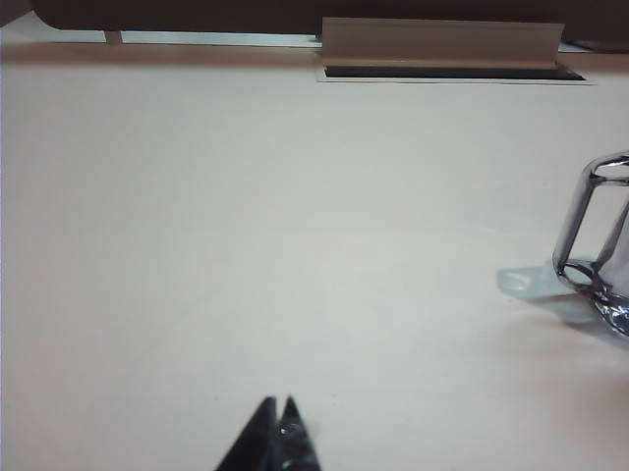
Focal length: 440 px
The mug seen at <603, 284> is how far from the camera? (in centimeters) Just the number.
Answer:
27.1
Must the jaws be moved left so they line up with the mug seen at <603, 284>?
Answer:
Nope.
